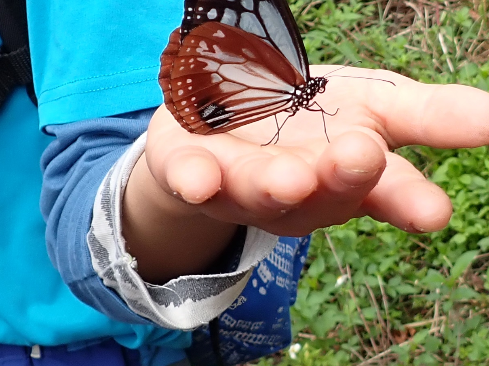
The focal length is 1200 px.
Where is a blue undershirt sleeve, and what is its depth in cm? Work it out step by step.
Position in the image: (99, 232)
Opposite edges: (47, 127), (202, 323)
Apparent span = √((202 − 47)² + (323 − 127)²) = 250 px
Physical span ≈ 9.8 cm
Depth = focal length × physical span ÷ apparent span = 1200 × 9.8 ÷ 250 = 47.0 cm
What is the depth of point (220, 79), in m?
0.50
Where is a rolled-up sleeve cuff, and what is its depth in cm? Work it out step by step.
Position in the image: (176, 292)
Opposite edges: (93, 213), (226, 308)
Apparent span = √((226 − 93)² + (308 − 213)²) = 163 px
Physical span ≈ 6.3 cm
Depth = focal length × physical span ÷ apparent span = 1200 × 6.3 ÷ 163 = 46.4 cm
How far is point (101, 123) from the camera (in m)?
0.48
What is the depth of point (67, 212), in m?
0.48
